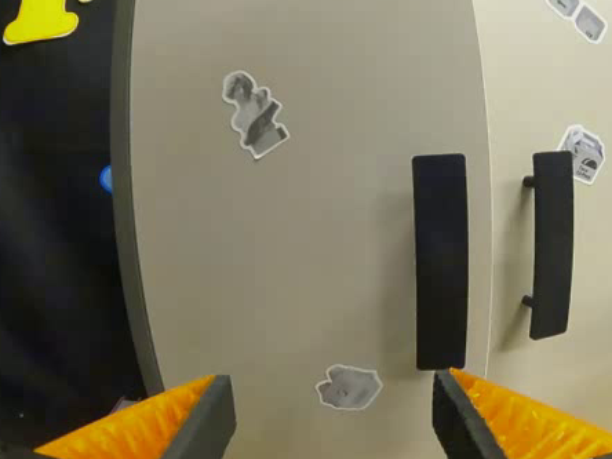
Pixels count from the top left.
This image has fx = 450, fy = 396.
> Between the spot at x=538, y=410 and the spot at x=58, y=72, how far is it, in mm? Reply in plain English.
Around 976 millimeters, point to point.
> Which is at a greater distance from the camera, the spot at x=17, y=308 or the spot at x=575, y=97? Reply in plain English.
The spot at x=17, y=308 is deeper.
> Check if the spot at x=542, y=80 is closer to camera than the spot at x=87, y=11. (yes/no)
Yes
